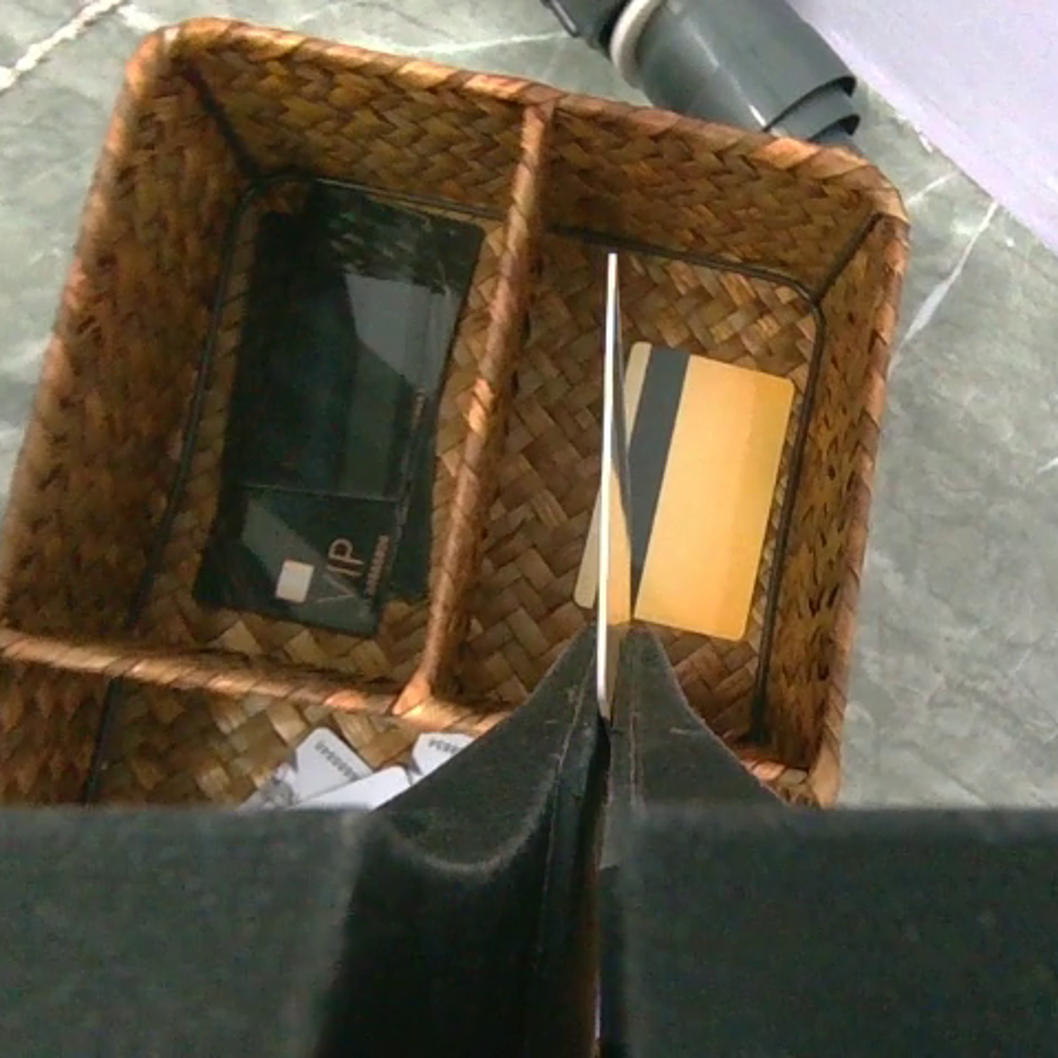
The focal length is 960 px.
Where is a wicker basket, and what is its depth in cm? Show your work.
Pixel: (757, 230)
Edges: (389, 757), (478, 73)
Size in pixels = sqrt((478 - 389)**2 + (757 - 73)**2) = 690 px
True size ~ 18.7 cm
Depth = focal length * true size / size in pixels = 960 * 18.7 / 690 = 26.0 cm
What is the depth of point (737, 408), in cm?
30.6
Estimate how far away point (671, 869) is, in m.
0.032
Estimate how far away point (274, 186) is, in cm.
29.3
